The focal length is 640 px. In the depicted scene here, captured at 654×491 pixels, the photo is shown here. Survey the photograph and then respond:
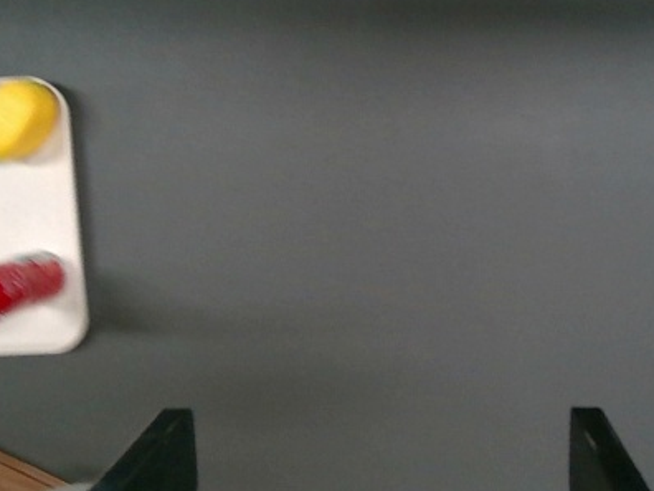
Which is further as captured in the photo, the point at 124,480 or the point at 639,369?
the point at 639,369

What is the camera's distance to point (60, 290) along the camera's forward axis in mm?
664

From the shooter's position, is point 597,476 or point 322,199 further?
point 322,199

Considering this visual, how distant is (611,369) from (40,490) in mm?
556

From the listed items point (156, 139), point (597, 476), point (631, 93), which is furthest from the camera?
point (156, 139)

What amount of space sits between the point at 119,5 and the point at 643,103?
0.510 m

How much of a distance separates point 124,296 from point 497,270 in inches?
14.38

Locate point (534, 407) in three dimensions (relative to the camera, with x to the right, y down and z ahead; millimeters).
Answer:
(204, 159, 615)

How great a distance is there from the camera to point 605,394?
0.603m

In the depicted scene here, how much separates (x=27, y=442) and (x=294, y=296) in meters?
0.307

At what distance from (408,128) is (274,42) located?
0.152 meters

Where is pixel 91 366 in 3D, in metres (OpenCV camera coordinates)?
(-0.229, 0.117, 0.672)

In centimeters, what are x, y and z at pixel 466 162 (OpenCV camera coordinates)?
(13.3, -7.9, 59.5)

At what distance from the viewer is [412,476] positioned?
640 mm

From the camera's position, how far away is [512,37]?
57.4 cm

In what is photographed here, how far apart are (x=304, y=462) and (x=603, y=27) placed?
513 millimetres

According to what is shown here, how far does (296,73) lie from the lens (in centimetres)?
60.8

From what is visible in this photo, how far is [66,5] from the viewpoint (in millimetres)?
631

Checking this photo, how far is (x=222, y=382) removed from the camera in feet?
2.147

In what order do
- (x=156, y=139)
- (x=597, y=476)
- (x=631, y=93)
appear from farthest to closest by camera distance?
(x=156, y=139) > (x=631, y=93) > (x=597, y=476)

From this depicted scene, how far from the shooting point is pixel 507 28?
1.882 ft

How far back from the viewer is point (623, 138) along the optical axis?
571 millimetres
